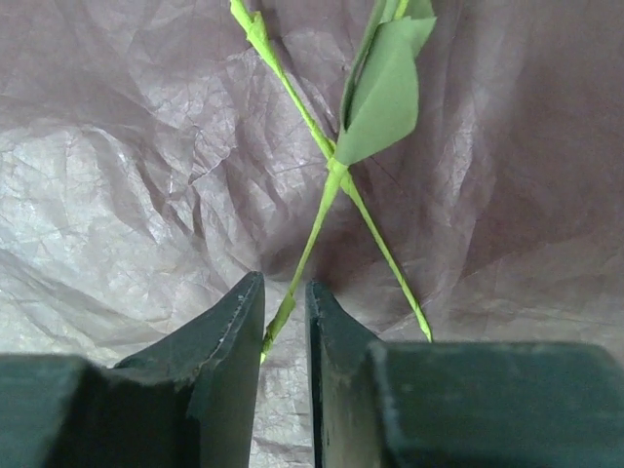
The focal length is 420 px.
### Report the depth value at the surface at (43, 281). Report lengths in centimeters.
15.8 centimeters

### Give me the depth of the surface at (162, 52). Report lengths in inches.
4.9 inches

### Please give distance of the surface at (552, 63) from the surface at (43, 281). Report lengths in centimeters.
18.5 centimeters

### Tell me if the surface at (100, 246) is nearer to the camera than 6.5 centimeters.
No

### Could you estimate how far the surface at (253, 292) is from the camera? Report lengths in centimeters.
12.0 centimeters

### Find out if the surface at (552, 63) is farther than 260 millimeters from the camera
No

